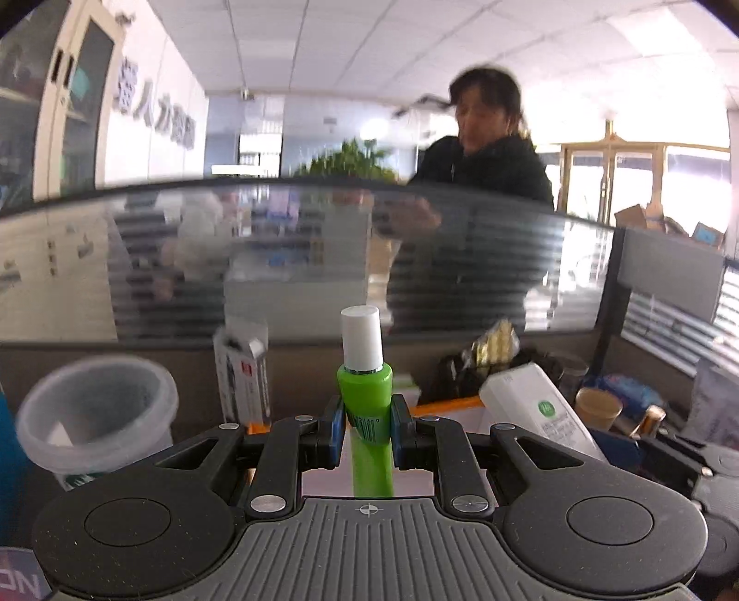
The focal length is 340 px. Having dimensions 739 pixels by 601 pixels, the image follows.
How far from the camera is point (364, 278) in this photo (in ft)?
1.504

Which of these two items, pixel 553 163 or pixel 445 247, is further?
pixel 553 163

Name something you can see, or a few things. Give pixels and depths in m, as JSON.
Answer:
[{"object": "green tube", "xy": [365, 393], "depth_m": 0.119}]

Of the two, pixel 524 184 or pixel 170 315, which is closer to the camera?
pixel 170 315

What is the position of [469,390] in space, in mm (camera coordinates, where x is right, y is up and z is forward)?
(136, -99, 456)

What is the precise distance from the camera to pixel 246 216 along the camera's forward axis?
1.281ft

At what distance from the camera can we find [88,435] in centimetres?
24.7

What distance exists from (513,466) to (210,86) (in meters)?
4.773

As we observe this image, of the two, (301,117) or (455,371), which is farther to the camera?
(301,117)

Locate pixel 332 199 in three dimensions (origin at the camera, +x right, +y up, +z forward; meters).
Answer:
(-0.048, 0.149, 0.409)

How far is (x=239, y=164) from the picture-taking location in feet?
13.340

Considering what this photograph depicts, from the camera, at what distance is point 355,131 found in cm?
433.0

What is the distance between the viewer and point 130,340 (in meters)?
0.399

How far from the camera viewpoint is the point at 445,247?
18.48 inches

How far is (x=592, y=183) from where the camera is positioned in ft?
11.786

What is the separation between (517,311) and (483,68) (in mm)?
590

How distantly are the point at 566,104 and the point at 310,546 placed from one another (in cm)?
467.4

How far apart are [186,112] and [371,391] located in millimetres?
4092
